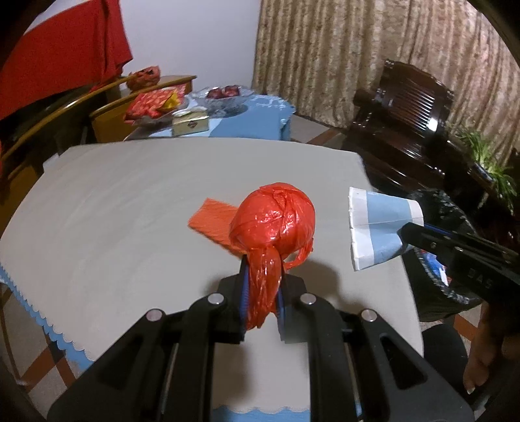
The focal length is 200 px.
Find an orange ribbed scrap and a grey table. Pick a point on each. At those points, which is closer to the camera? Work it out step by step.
Orange ribbed scrap: pixel (214, 221), depth ≈ 33.0 cm
Grey table: pixel (130, 201), depth ≈ 37.2 cm
Depths: 33.0 < 37.2
Closer to the camera: orange ribbed scrap
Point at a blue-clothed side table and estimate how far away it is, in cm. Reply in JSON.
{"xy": [253, 117], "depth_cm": 71.1}
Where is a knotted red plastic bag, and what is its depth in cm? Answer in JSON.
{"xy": [273, 224], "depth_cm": 11.5}
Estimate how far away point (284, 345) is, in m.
0.216
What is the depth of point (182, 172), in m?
0.444
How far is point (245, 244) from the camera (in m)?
0.115
